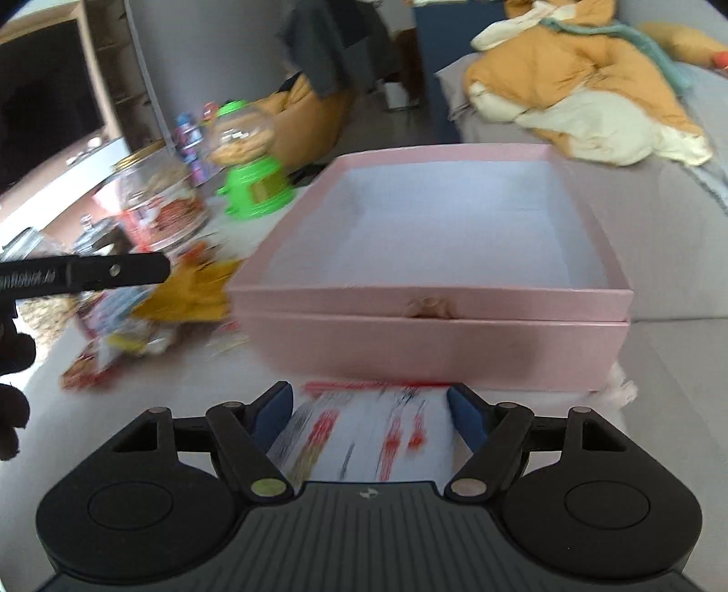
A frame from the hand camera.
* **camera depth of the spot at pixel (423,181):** 310 millimeters
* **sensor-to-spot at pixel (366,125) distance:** 2787 millimeters
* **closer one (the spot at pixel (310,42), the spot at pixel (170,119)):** The spot at pixel (310,42)
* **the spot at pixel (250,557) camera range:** 38 millimeters
